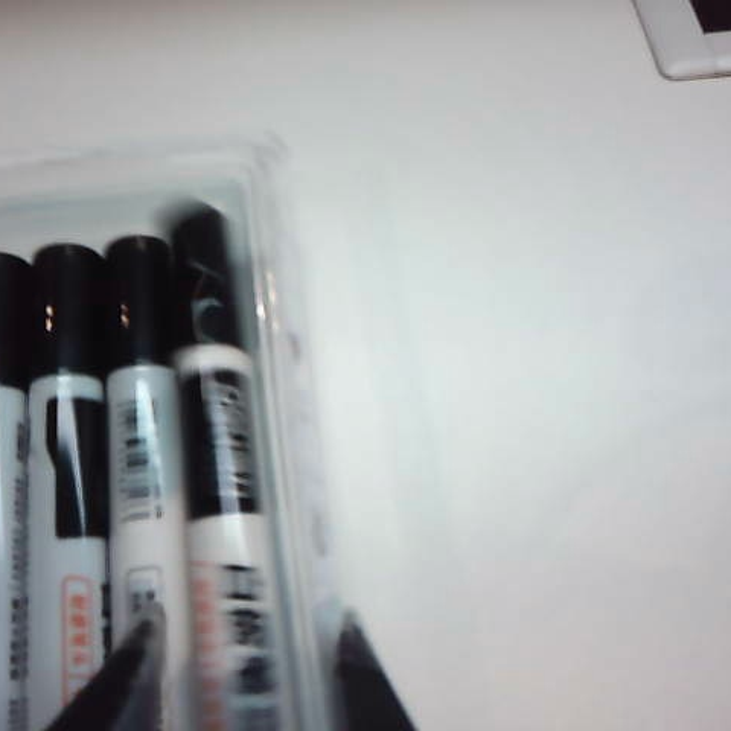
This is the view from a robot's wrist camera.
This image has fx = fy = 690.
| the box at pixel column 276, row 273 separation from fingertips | 93 millimetres |
